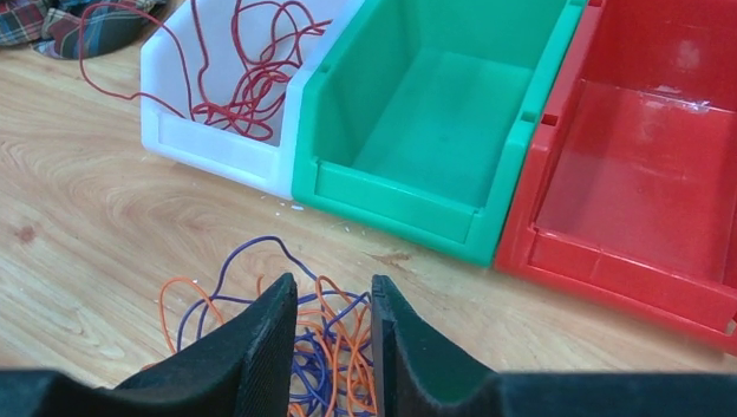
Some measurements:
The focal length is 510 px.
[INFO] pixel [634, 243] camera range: 28.3 cm
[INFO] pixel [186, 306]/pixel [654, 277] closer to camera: pixel [654, 277]
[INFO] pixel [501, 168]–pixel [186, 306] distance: 19.9 cm
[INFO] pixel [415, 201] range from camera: 26.8 cm
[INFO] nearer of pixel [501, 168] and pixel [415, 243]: pixel [501, 168]
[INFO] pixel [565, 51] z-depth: 26.5 cm
